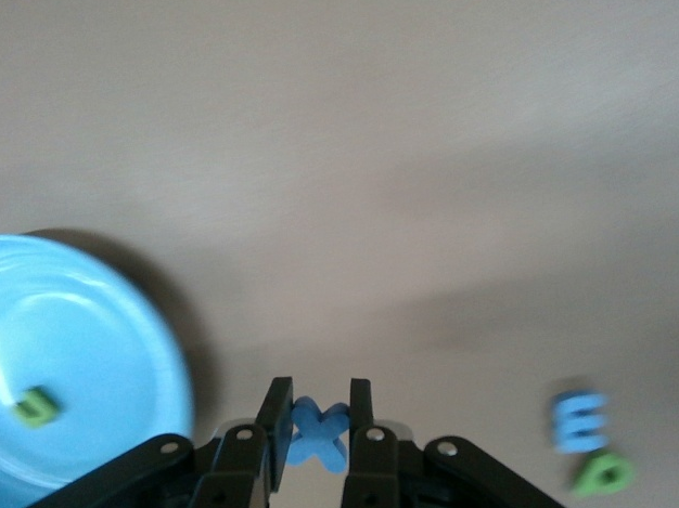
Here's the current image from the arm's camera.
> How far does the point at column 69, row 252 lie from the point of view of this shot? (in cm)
23.6 cm
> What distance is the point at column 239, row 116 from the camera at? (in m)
0.242 m
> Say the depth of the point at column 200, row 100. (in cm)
24.3 cm
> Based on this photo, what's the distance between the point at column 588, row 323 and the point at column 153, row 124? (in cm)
28.3 cm
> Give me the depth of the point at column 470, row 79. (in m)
0.228 m
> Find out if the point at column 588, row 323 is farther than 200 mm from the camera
yes
